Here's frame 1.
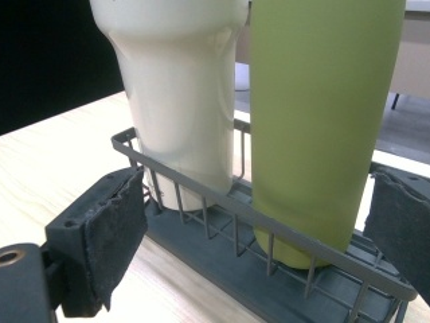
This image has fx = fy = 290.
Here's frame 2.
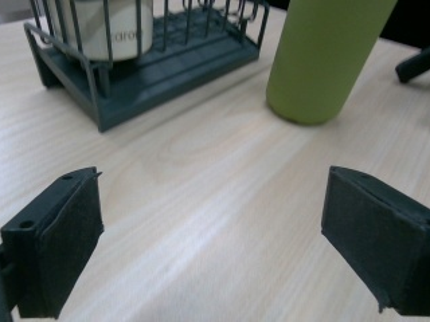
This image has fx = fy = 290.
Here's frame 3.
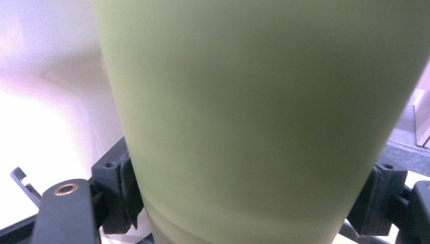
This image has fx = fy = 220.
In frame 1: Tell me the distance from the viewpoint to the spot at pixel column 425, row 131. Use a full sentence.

The spot at pixel column 425, row 131 appears at a camera distance of 173 cm.

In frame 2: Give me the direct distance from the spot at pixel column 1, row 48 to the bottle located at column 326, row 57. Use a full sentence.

Measured in 3D, the distance from the spot at pixel column 1, row 48 to the bottle located at column 326, row 57 is 34 cm.

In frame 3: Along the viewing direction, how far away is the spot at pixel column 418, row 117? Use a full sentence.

The depth at the spot at pixel column 418, row 117 is 147 cm.

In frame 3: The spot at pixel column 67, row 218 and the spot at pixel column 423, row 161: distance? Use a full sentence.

The real-world distance between the spot at pixel column 67, row 218 and the spot at pixel column 423, row 161 is approximately 162 cm.

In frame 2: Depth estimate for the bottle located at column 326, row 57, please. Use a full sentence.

Relative to the camera, the bottle located at column 326, row 57 sits at a depth of 22 cm.

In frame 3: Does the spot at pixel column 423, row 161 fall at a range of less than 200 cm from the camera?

Yes.

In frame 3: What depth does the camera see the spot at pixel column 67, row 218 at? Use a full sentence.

The spot at pixel column 67, row 218 lies at roughly 5 cm from the camera.

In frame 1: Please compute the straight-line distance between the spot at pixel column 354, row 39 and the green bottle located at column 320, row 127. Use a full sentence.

The segment joining the spot at pixel column 354, row 39 and the green bottle located at column 320, row 127 has a length of 4 cm.

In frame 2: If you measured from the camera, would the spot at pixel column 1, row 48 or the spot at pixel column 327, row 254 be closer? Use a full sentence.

Between the spot at pixel column 327, row 254 and the spot at pixel column 1, row 48, the nearer to the camera turns out to be the spot at pixel column 327, row 254.

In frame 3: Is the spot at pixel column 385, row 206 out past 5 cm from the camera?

Yes.

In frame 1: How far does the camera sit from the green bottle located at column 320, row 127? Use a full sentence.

Looking through the camera, the green bottle located at column 320, row 127 is about 13 cm away.

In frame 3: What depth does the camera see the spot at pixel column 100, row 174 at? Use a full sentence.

The spot at pixel column 100, row 174 sits 7 cm from the camera.

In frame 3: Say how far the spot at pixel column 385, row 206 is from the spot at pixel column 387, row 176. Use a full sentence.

The spot at pixel column 385, row 206 and the spot at pixel column 387, row 176 are 1 cm apart.

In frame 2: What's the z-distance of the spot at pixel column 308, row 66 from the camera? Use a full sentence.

The estimated depth of the spot at pixel column 308, row 66 from the camera is 23 cm.

